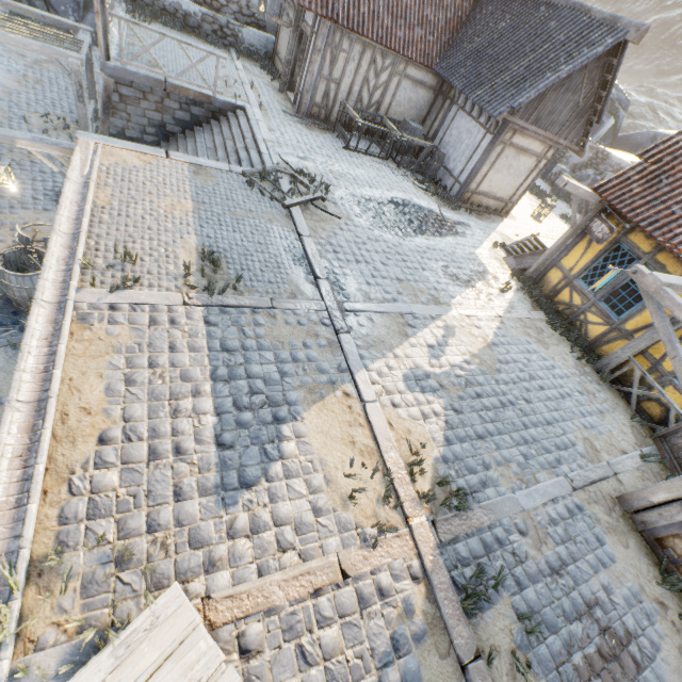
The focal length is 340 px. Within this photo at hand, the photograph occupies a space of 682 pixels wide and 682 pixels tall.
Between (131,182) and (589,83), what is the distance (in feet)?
44.8

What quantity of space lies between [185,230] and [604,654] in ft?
29.7

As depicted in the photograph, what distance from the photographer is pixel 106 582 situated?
10.1 ft

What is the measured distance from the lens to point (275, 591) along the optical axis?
349cm

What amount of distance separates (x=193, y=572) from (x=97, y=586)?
0.79 m

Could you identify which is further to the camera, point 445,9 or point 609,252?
point 445,9

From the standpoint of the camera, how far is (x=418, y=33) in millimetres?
12227

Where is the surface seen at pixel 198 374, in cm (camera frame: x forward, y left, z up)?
(470, 196, -46)

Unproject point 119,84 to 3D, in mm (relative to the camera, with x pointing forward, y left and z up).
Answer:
(10211, 6621, 7674)

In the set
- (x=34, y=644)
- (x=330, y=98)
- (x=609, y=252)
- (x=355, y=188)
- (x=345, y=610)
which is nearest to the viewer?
(x=34, y=644)

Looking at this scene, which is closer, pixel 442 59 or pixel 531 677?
pixel 531 677

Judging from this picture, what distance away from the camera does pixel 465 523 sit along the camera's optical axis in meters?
4.76

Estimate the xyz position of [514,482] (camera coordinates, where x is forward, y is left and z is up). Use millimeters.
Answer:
(5562, -2825, -2303)

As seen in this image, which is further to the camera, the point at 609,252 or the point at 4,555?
the point at 609,252

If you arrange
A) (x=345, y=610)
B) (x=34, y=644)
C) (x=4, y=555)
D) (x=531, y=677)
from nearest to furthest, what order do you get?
(x=34, y=644) < (x=4, y=555) < (x=345, y=610) < (x=531, y=677)

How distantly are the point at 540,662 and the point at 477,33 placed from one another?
17.4 meters

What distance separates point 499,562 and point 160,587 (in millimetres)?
4130

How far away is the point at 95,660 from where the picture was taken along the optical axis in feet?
8.79

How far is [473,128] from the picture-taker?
12242 millimetres

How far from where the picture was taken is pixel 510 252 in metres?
11.5

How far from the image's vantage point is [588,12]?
10289 millimetres

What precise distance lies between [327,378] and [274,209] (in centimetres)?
481

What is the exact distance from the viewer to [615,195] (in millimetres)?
8445
